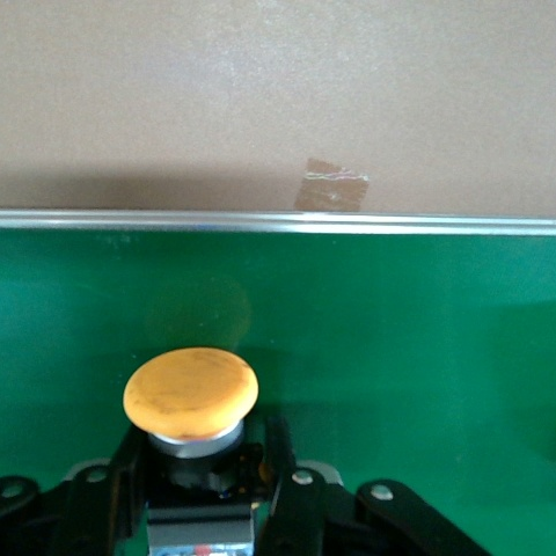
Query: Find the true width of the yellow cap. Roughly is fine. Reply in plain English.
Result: Just about 4 centimeters.
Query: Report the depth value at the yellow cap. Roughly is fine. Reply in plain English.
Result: Maybe 13 centimeters.
